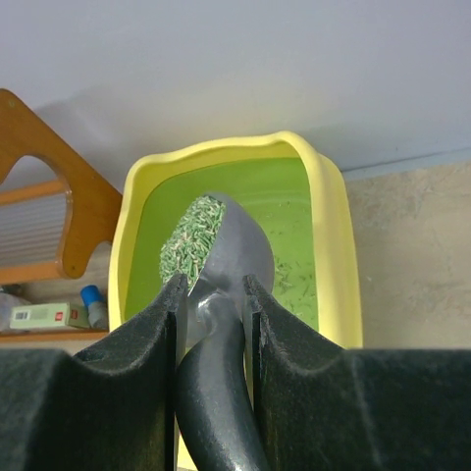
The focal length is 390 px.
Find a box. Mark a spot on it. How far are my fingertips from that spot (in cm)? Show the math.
Where the fingertips would meet: at (215, 281), depth ~ 15.0 cm
Box: at (53, 316), depth ~ 55.6 cm
Forward = object depth - fingertip depth = 55.6 - 15.0 = 40.6 cm
Right of the fingertips ~ -23.8 cm
Down from the fingertips ~ 9.4 cm
Distance = sqrt(forward**2 + right**2 + down**2) = sqrt(40.6**2 + (-23.8)**2 + 9.4**2) = 48.0 cm
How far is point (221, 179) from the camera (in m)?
0.541
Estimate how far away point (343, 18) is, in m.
0.346
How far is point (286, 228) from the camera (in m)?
0.532
